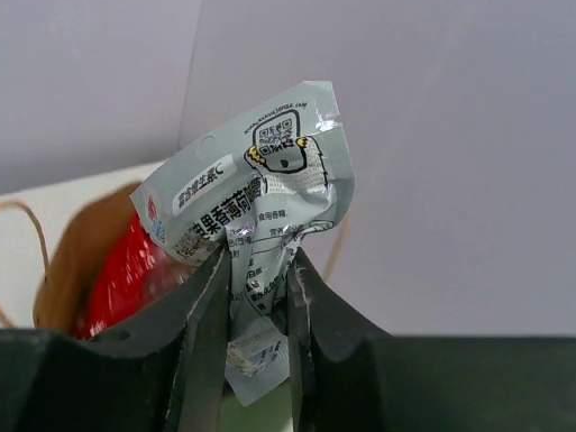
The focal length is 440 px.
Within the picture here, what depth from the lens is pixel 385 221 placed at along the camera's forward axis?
1.720ft

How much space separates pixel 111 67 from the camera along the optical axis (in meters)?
0.647

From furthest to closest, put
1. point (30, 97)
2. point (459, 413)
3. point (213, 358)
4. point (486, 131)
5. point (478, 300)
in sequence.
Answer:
point (30, 97) > point (478, 300) > point (486, 131) > point (213, 358) > point (459, 413)

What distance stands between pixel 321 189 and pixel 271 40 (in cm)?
50.5

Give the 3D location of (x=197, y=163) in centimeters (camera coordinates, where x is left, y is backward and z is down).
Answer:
(3.0, -14.2, -1.7)

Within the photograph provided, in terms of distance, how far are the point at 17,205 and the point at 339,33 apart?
1.635 ft

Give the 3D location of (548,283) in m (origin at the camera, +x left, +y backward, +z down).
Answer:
(-0.235, -0.399, 0.061)

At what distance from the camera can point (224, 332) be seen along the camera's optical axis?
0.096 metres

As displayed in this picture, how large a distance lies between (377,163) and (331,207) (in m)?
0.393

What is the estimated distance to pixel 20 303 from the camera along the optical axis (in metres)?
0.535

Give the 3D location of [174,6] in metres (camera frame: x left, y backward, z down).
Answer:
(0.168, -0.639, -0.311)

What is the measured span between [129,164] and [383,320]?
529mm

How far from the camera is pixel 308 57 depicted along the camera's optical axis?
1.775 feet

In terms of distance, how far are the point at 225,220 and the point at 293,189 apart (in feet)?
0.082

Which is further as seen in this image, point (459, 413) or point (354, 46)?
point (354, 46)

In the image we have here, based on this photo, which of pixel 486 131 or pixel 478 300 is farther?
pixel 478 300

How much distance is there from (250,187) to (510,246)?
36.1 cm

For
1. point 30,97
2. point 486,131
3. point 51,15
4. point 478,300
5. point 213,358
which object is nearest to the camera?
point 213,358

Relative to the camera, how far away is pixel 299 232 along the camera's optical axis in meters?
0.128

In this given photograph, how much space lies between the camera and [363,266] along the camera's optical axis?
579 mm

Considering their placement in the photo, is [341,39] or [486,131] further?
[341,39]

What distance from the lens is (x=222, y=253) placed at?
13.5 cm

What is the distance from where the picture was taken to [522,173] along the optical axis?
389 mm
